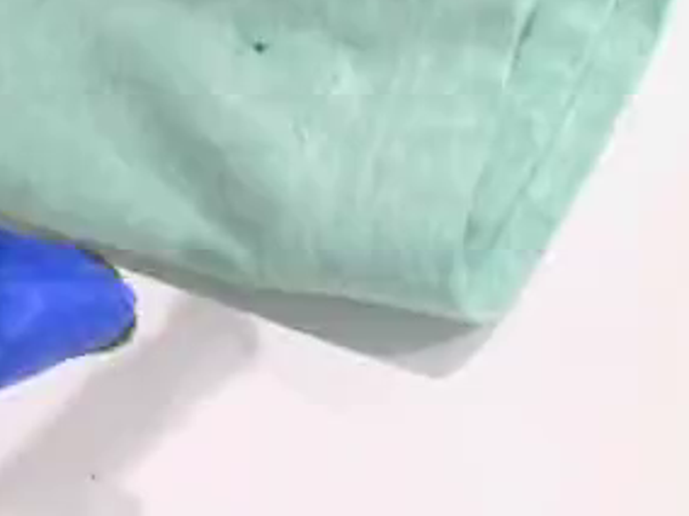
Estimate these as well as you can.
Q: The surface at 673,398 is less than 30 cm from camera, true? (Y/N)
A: Y
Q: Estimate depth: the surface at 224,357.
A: About 17.9 cm
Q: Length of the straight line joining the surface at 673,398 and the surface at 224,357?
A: About 7.4 cm
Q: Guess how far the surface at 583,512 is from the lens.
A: About 16.6 cm
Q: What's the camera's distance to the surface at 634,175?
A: About 20.1 cm
